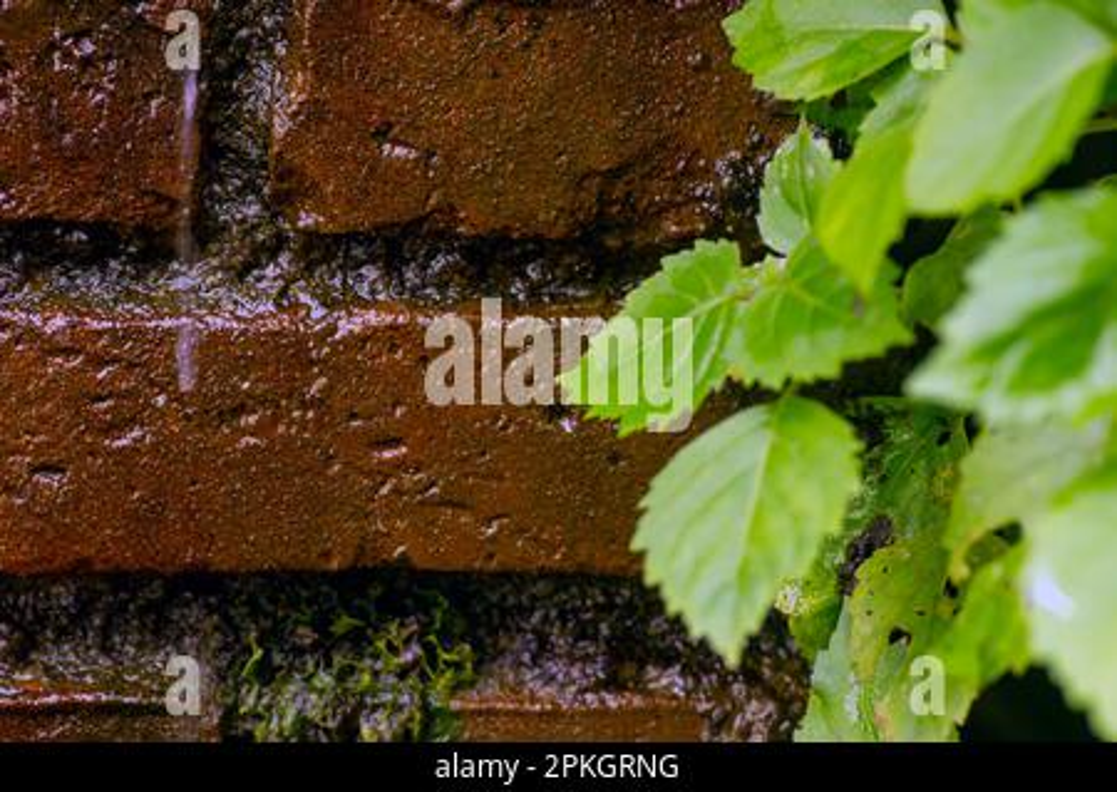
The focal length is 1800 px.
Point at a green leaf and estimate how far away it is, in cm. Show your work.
Position in the image: (745, 515)
Endpoints: (673, 612), (825, 408)
Apparent size = sqrt((825 - 673)**2 + (612 - 408)**2) = 254 px
Actual size ~ 5.3 cm
Depth = focal length * actual size / apparent size = 1800 * 5.3 / 254 = 37.6 cm
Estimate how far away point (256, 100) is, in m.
0.48
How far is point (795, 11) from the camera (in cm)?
43.1
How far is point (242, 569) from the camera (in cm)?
49.1
